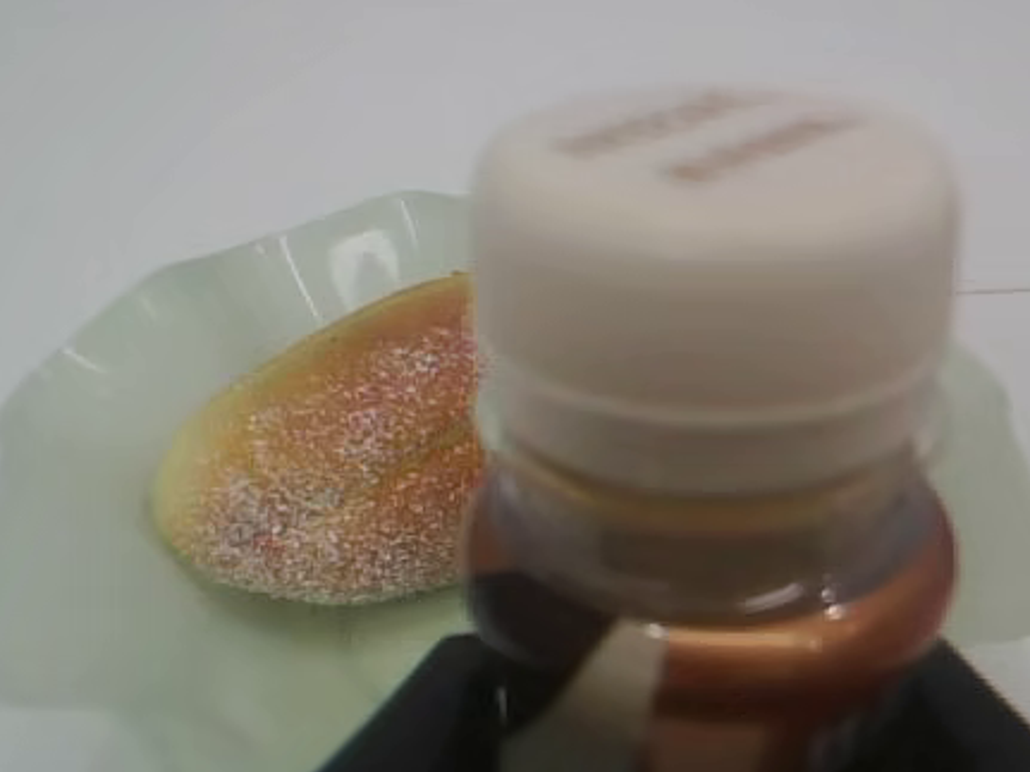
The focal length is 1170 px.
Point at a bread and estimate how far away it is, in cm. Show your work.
Pixel: (321, 479)
Endpoints: (307, 338), (325, 603)
Apparent span = sqrt((325 - 307)**2 + (603 - 338)**2) = 266 px
Physical span ~ 5.8 cm
Distance = focal length * physical span / apparent span = 1170 * 5.8 / 266 = 25.5 cm
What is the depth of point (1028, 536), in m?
0.31
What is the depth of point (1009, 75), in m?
0.59
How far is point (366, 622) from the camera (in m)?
0.27
